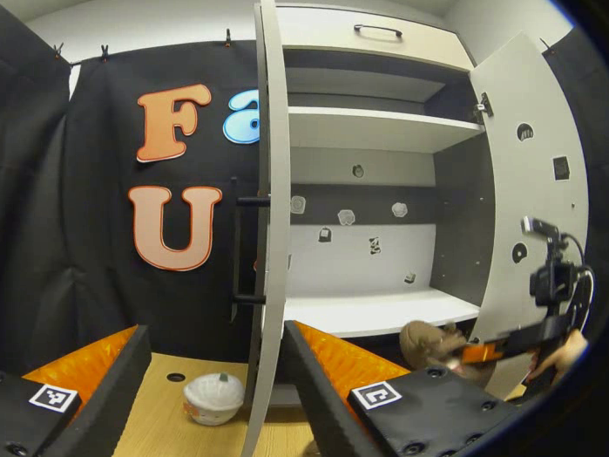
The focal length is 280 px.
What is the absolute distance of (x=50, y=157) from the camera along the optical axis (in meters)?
0.69

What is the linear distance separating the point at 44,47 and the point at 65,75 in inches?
8.22

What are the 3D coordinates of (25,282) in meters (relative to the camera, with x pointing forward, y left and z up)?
(0.569, 0.897, -0.253)

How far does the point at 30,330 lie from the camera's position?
560mm

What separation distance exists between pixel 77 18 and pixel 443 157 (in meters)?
2.00

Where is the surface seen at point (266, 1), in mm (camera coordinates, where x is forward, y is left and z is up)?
(244, 16, 325)

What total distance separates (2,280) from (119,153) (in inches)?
27.97

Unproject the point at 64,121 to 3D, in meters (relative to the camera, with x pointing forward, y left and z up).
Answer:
(0.753, 0.970, 0.505)

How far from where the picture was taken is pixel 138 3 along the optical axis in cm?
83.3

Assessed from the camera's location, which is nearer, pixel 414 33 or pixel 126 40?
pixel 414 33

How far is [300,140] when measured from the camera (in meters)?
0.69

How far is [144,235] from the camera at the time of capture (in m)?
0.85

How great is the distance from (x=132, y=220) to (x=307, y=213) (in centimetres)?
61.3

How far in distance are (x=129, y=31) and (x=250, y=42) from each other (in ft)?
2.18

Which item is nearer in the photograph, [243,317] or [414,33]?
[414,33]

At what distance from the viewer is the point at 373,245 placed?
803 millimetres

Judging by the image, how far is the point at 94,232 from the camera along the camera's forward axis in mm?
817

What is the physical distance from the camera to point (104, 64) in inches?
31.06

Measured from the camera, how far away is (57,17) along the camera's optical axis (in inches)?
27.32

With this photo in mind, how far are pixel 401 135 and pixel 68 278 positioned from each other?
1.23 meters
